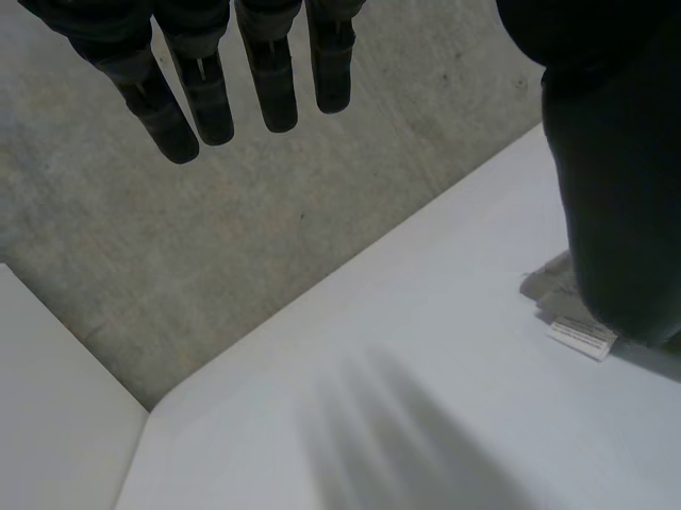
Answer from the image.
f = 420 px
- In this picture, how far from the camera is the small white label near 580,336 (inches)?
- 9.8 inches
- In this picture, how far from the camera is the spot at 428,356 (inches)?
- 12.8 inches
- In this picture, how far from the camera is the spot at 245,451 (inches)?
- 14.3 inches
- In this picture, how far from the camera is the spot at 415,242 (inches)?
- 21.7 inches
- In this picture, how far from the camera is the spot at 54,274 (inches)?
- 22.1 inches
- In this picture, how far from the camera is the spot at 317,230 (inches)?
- 25.2 inches
